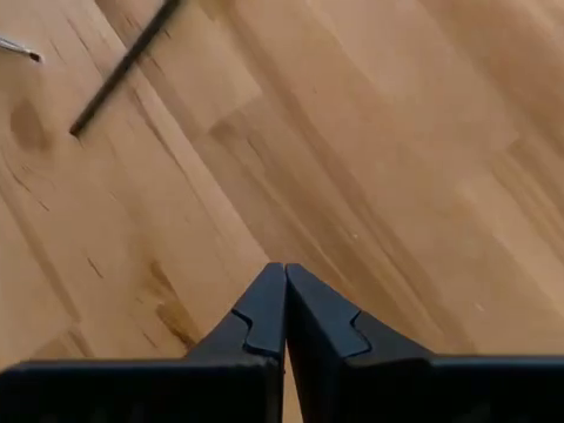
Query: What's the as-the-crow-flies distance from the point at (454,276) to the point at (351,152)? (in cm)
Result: 6.9 cm
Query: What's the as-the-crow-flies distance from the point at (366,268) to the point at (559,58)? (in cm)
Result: 13.1 cm
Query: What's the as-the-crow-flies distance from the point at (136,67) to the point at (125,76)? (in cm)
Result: 0.8 cm
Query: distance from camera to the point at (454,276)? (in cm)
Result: 16.8 cm
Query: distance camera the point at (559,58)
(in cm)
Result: 18.3 cm
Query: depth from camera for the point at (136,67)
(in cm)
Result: 18.8 cm
